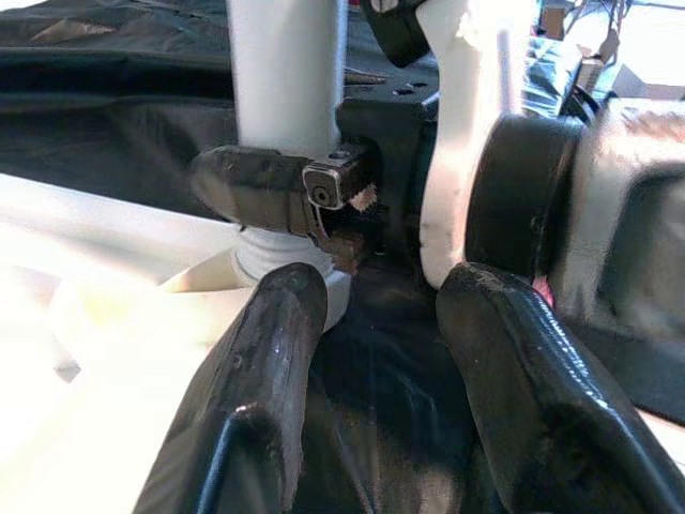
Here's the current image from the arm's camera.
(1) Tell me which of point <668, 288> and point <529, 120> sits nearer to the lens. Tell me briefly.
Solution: Should be point <668, 288>.
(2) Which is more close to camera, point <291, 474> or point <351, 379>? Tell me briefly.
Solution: The nearer one is point <291, 474>.
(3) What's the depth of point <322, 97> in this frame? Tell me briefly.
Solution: It's 13 cm away.
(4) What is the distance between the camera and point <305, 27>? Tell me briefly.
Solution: I'd say 11 cm.
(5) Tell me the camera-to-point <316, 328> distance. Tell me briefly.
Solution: 10 cm, roughly.
